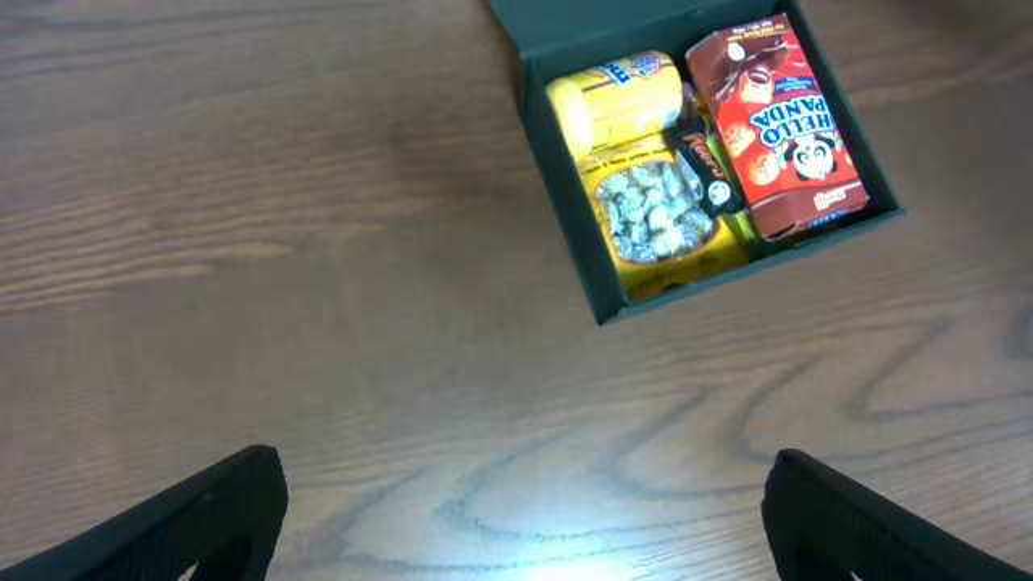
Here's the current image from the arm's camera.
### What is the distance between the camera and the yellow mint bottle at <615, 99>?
13.9 in.

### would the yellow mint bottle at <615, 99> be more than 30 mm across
Yes.

